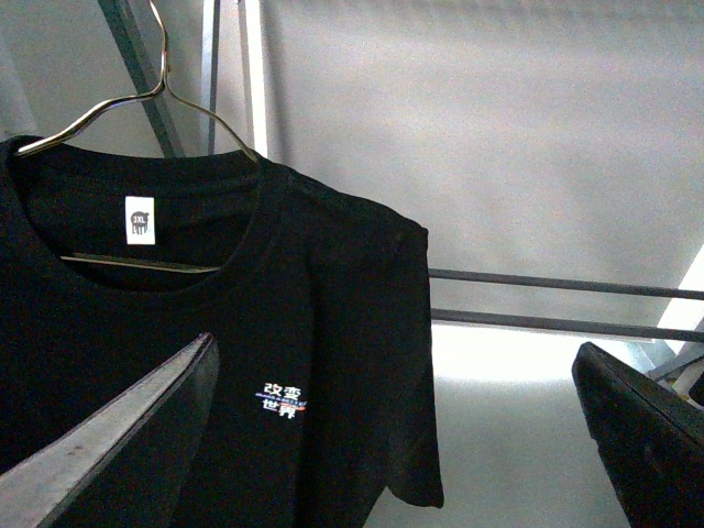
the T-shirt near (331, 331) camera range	13.3 inches.
